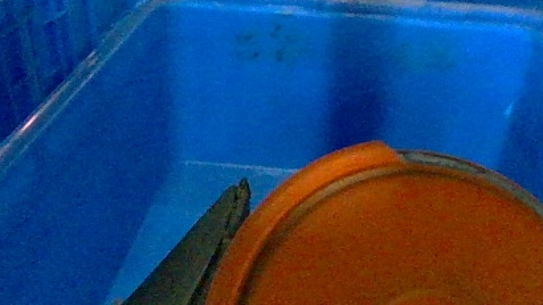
The arm's lateral step to align the jaws with the orange cap is 0.2 cm right.
The range from the camera to the orange cap is 6.1 cm.
